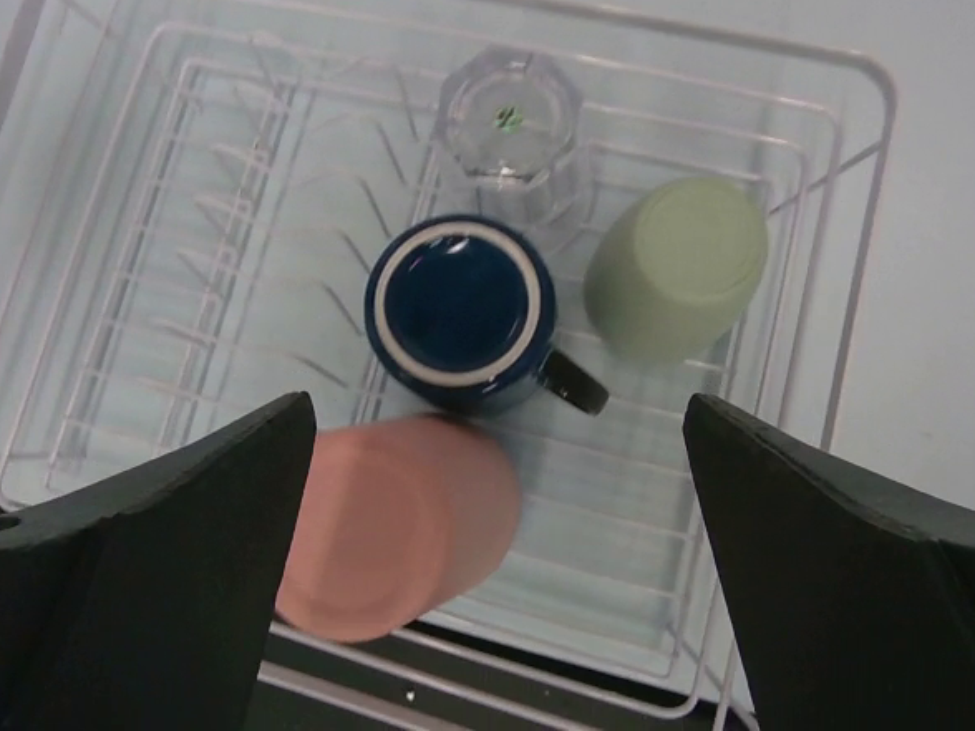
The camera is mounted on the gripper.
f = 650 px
One statement says the pale green cup at <674, 274> is right of the image centre; another says it is left. Which should be accepted, the second or the first?
A: the second
B: the first
=> B
If a cord tied at the lens exactly reached the dark blue mug, would it be too short for the pink cup at <413, 499>?
A: no
B: yes
=> A
If the arm on the image's right takes whichever of the two is further right, which does it take, the pink cup at <413, 499> or the pale green cup at <674, 274>?
A: the pink cup
B: the pale green cup
=> B
